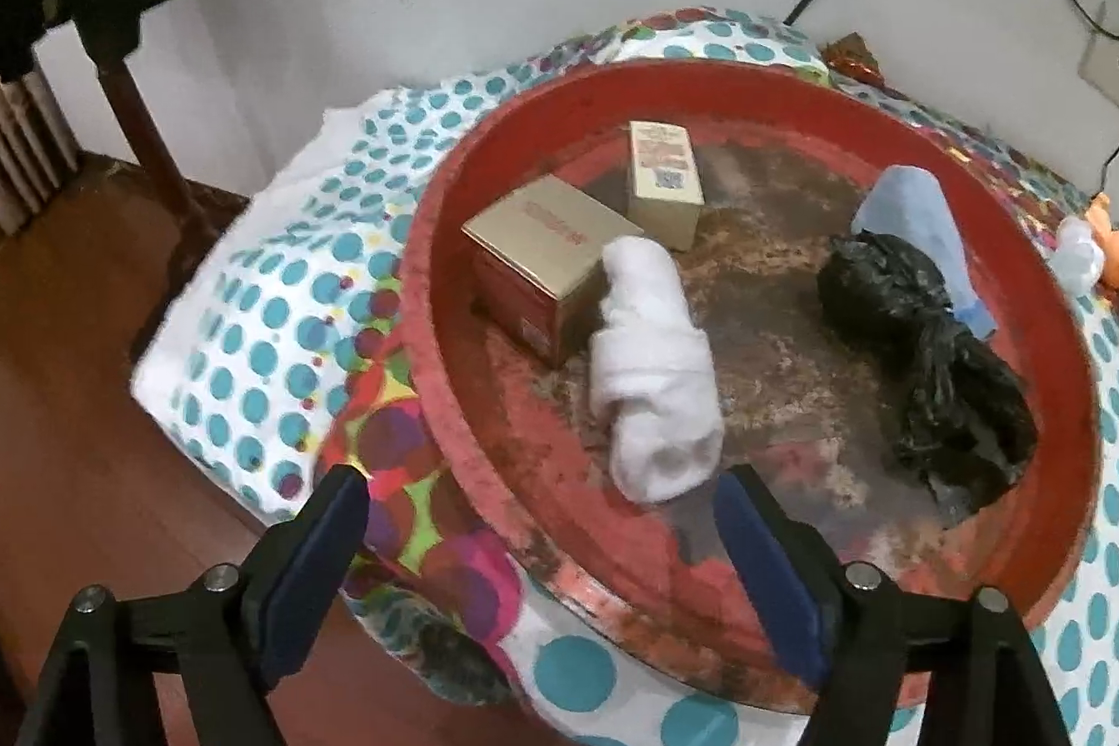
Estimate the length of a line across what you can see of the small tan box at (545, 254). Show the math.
Actual span ≈ 5.5 cm
Opposite edges: (496, 320), (589, 197)
Span in pixels = sqrt((589 - 496)^2 + (320 - 197)^2) = 154 px
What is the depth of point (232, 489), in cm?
32.3
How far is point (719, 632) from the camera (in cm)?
13.0
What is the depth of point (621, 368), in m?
0.14
